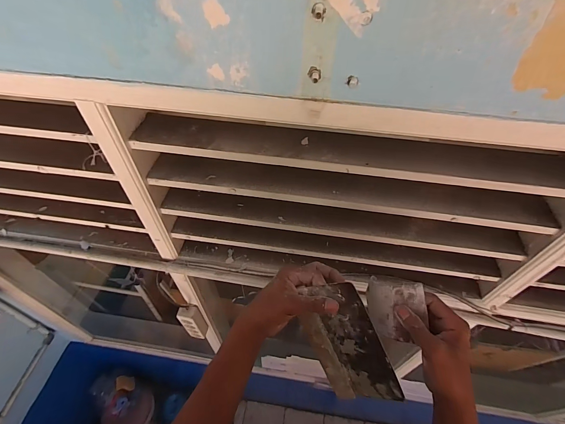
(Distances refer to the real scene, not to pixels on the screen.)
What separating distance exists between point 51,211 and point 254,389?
213.7cm

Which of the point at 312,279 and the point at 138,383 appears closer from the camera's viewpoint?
the point at 312,279

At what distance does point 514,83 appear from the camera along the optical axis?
31.4 cm

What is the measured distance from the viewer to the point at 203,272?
0.724 metres

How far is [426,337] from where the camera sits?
38.5 cm

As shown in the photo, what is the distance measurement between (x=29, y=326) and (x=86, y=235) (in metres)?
0.968

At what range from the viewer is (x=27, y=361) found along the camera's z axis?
4.509 feet

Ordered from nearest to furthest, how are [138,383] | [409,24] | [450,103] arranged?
[409,24] → [450,103] → [138,383]

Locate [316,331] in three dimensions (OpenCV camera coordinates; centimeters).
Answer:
(5.2, 17.9, 45.0)

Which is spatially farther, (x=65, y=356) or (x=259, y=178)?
(x=65, y=356)

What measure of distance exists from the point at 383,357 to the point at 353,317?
0.068 metres

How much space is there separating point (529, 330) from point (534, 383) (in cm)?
110.0

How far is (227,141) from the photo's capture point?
489 millimetres

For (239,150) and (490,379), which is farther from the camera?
(490,379)

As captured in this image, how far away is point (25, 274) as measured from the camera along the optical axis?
4.130 ft

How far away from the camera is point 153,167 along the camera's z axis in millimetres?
567

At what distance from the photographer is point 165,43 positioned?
0.335 m

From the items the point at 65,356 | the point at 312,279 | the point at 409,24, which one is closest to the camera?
the point at 409,24

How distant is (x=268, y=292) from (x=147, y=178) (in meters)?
0.319

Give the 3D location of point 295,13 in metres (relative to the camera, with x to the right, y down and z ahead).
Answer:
(0.013, -0.195, 0.293)

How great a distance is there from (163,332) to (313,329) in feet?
6.380

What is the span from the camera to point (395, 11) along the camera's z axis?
280mm

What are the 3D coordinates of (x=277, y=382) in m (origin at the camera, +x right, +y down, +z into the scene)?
(-0.039, 1.336, 2.336)
